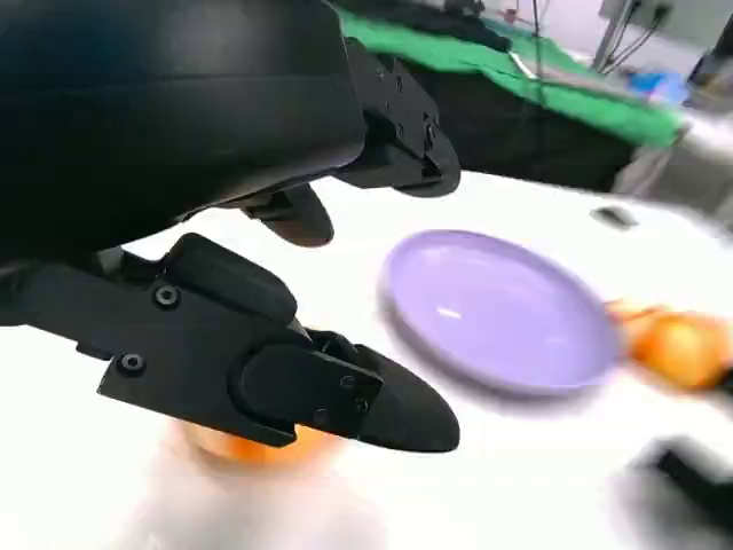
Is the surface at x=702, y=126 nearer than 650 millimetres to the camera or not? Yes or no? No
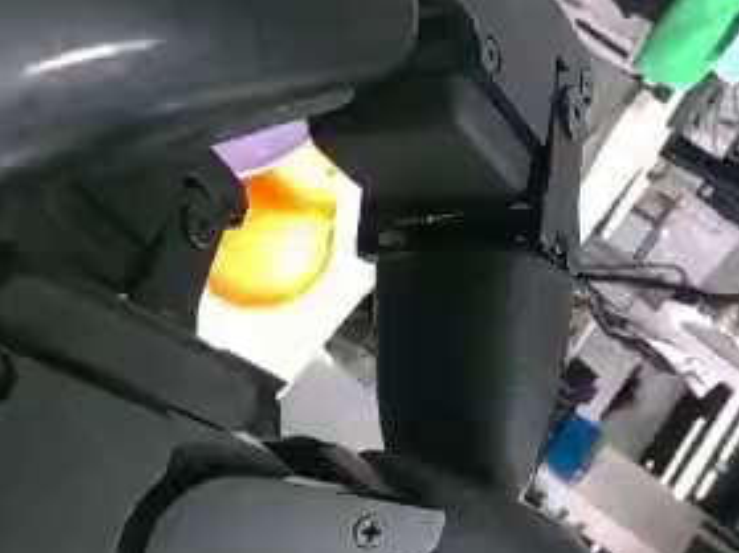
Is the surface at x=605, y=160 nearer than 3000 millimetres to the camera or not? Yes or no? Yes
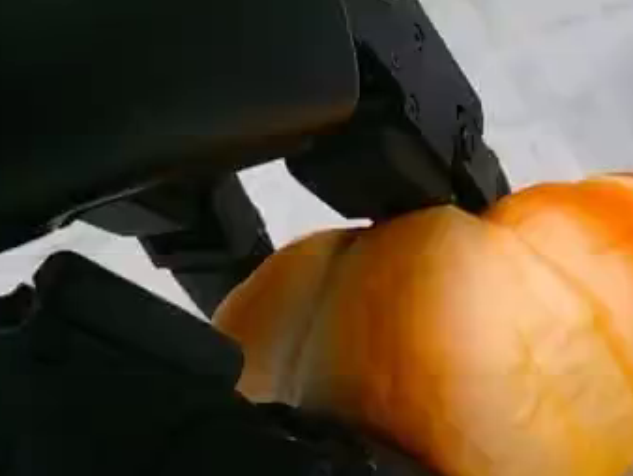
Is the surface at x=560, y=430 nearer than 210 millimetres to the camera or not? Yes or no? Yes
